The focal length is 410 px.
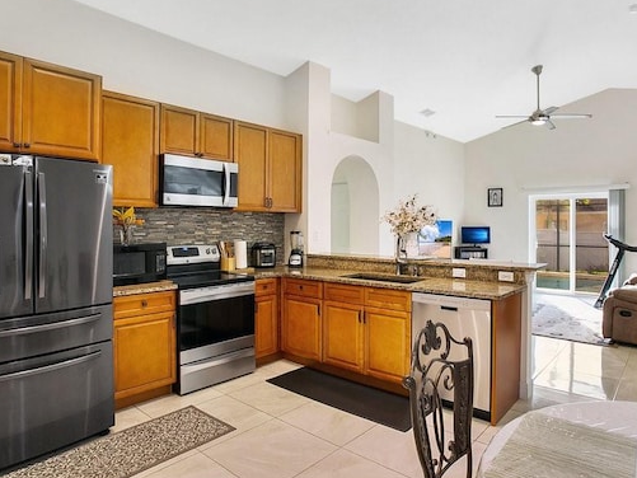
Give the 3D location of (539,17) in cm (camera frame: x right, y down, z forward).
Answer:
(227, -227, 405)

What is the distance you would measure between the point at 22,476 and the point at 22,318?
851mm

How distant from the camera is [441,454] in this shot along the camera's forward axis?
1.29 meters

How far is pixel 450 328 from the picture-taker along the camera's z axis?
2.93 meters

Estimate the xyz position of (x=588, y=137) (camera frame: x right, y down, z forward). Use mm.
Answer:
(4943, -1852, 7231)

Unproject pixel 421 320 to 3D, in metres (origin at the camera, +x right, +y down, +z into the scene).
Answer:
(0.79, 0.62, 3.09)

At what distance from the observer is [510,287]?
3.02 meters

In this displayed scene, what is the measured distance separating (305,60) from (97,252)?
3.07 metres

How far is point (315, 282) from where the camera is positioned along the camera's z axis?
3.81 metres

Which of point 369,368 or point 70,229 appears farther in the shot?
point 369,368

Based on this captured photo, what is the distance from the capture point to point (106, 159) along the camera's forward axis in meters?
3.27

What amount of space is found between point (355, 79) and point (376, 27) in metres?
1.10

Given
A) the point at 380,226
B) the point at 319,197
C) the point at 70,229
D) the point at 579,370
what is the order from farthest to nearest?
1. the point at 380,226
2. the point at 319,197
3. the point at 579,370
4. the point at 70,229

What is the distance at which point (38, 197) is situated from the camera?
2465 millimetres

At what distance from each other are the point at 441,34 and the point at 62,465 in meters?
4.79

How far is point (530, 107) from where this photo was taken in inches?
278

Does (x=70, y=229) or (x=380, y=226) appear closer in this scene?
(x=70, y=229)

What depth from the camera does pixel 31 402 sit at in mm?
2476

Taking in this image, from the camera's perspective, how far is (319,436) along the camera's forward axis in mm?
2713

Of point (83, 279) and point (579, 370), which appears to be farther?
point (579, 370)

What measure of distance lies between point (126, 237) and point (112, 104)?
1.03 m

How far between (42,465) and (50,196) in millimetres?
1541

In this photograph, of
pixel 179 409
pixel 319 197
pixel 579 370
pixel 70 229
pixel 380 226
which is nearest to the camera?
pixel 70 229
